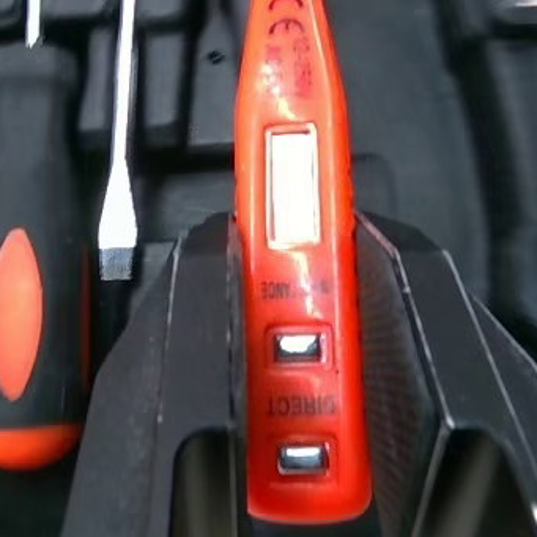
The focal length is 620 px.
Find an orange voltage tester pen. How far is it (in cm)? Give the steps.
Pixel: (295, 174)
Endpoints: (237, 193), (352, 189)
Size in pixels = √((352 - 237)² + (193 - 189)²) = 115 px
True size ≈ 1.8 cm
Depth = focal length · true size / size in pixels = 620 · 1.8 / 115 = 9.7 cm
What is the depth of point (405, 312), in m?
0.068
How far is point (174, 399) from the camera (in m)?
0.060
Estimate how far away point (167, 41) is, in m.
0.139
